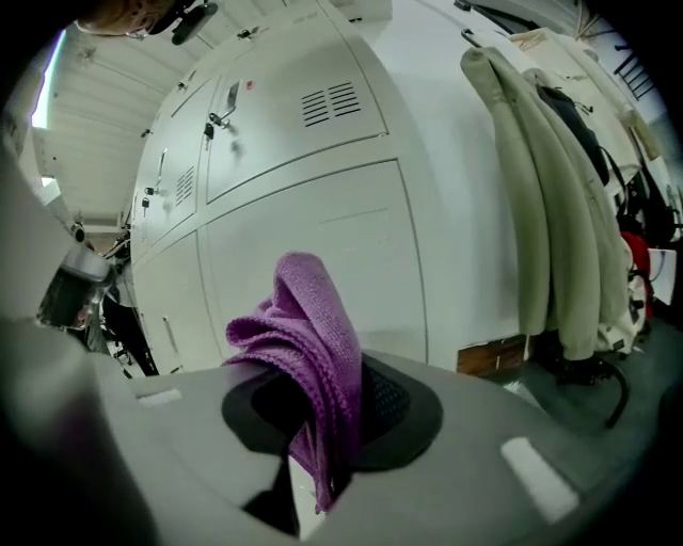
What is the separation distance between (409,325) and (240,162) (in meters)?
0.28

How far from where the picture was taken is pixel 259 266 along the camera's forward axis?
0.17 m

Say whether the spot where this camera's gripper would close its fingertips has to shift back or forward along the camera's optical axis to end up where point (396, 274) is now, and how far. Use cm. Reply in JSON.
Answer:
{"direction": "forward", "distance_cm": 3.2}

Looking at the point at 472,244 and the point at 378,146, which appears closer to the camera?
the point at 378,146

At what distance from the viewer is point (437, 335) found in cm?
13.2

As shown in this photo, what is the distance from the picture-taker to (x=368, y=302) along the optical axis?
147 mm

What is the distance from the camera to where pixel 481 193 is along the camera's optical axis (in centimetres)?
43.7

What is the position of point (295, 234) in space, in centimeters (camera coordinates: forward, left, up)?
(16.0, 4.5, 3.7)

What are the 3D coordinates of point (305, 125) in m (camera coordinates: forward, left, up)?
(0.148, 0.039, 0.169)

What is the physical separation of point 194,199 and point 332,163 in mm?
243

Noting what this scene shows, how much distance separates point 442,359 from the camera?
5.21 inches

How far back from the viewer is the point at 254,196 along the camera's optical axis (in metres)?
0.17

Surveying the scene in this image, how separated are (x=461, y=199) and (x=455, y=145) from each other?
0.23 m

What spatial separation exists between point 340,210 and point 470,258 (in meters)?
0.56

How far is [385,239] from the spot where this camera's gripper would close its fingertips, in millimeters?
99

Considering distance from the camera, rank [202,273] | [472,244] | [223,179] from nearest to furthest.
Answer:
[223,179], [202,273], [472,244]

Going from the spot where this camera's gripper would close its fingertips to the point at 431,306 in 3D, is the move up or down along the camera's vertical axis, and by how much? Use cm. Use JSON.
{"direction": "up", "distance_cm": 2.0}

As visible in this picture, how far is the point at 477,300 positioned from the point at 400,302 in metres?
0.56

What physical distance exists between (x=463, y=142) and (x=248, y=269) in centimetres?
80.8

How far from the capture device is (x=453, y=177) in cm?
46.5

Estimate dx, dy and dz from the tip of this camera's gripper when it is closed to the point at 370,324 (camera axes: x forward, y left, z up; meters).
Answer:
(0.041, -0.037, 0.001)

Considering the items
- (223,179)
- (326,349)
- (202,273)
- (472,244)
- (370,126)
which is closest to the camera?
(326,349)

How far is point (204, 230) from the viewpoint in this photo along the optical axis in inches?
7.81

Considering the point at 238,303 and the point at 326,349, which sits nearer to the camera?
the point at 326,349

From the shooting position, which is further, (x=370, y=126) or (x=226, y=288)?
(x=226, y=288)

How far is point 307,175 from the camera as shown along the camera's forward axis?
152 mm

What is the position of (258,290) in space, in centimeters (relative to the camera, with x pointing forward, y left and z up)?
(17.8, 9.5, -2.4)
